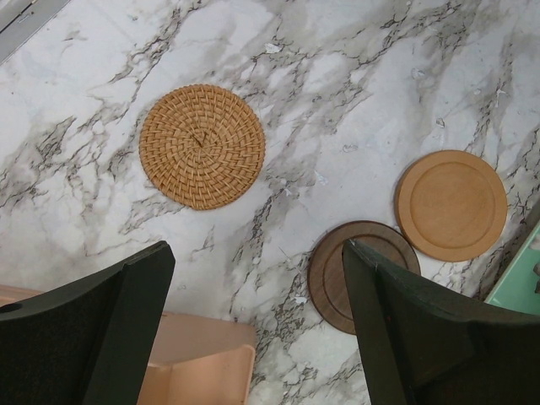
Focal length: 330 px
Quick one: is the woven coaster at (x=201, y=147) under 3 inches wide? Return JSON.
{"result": false}
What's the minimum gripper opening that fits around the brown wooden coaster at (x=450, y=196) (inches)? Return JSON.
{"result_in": 3.6}
